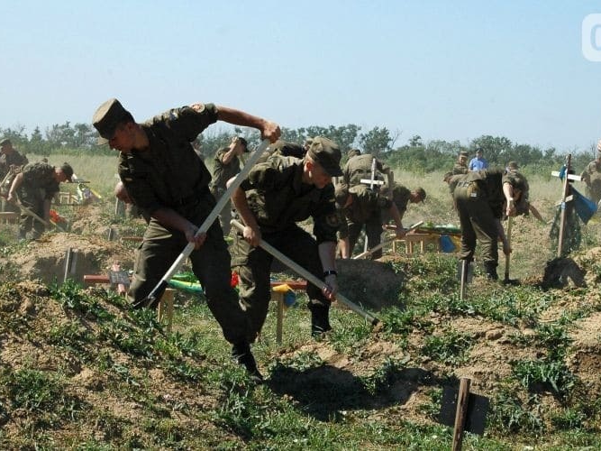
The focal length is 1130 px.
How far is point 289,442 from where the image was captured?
21.5 feet

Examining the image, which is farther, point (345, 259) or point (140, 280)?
point (345, 259)

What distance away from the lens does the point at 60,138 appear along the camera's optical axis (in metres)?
59.7

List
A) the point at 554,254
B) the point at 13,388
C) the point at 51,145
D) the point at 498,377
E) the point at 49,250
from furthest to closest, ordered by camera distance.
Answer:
the point at 51,145 → the point at 554,254 → the point at 49,250 → the point at 498,377 → the point at 13,388

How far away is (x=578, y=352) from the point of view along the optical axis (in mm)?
7600

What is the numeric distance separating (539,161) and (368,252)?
1468 inches

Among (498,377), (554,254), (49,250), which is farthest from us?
(554,254)

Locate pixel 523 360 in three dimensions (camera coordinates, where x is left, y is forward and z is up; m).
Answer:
(-1.50, 7.57, -0.91)

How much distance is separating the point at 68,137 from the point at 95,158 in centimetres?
1761

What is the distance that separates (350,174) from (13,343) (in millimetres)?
11446

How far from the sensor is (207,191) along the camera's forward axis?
7.83 m

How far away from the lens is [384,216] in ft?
65.4

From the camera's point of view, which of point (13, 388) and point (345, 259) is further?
point (345, 259)

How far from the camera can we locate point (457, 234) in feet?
64.6

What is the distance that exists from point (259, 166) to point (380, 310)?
572 cm

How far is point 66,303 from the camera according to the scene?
7.32 meters

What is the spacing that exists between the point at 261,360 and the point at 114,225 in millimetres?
12367

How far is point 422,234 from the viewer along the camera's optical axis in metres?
19.1

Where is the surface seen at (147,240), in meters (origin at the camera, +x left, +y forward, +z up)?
(1.06, 7.80, -0.10)

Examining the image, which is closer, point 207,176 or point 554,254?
point 207,176

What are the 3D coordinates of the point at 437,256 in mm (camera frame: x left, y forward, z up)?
(-1966, 16116, -446)

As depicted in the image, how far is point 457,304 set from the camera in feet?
26.9

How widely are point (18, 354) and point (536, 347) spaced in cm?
344
